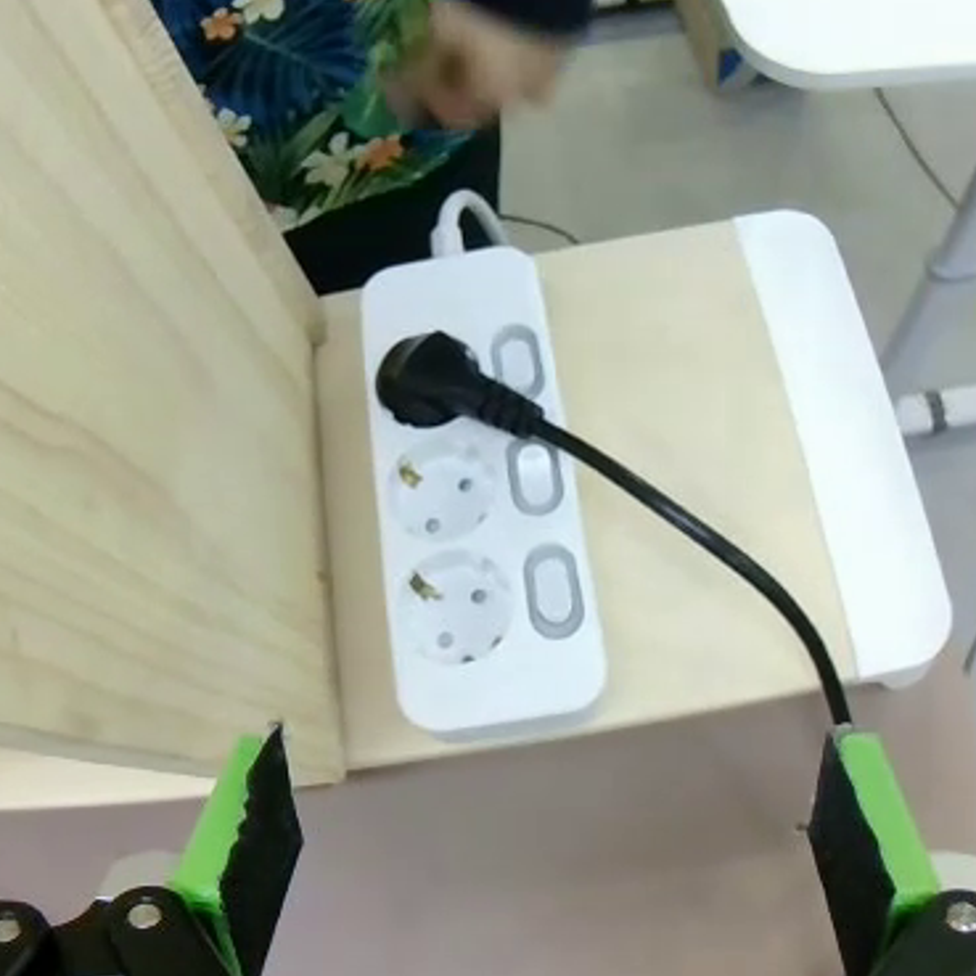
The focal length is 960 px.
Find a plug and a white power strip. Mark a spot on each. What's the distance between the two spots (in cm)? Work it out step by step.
Plug: at (435, 382), depth ≈ 32.6 cm
White power strip: at (498, 654), depth ≈ 30.4 cm
Offset in the image plane ≈ 9.2 cm
Depth offset = 32.6 - 30.4 = 2.2 cm
Distance = √(offset in the image plane² + depth offset²) = √(9.2² + 2.2²) = 9.5 cm
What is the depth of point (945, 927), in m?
0.09
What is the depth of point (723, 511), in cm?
35.2
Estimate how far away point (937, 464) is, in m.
1.31
